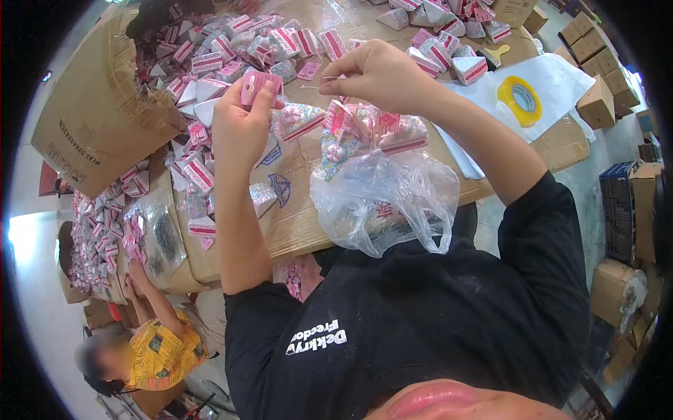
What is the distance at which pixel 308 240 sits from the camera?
1.617 ft

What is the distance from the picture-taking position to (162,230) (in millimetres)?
566

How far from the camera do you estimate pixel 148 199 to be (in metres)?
0.599

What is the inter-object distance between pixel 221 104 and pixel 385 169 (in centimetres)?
26.5

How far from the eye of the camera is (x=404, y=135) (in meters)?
0.332

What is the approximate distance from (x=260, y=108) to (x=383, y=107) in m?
0.136

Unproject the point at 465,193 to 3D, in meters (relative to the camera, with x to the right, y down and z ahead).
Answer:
(0.282, -0.067, 0.433)

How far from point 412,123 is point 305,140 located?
0.252 meters

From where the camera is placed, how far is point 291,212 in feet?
1.617

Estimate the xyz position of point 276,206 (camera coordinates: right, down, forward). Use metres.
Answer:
(-0.154, -0.038, 0.498)

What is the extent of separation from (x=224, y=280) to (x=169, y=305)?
0.578m

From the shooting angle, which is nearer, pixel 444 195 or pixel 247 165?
pixel 247 165

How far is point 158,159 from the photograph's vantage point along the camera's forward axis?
1.871ft

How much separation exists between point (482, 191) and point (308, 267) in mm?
751

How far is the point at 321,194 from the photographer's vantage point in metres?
0.380

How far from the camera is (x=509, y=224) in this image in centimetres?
26.6

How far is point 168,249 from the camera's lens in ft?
1.860

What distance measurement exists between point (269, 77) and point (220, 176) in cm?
14.1

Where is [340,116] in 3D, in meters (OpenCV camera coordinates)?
(-0.001, -0.154, 0.287)
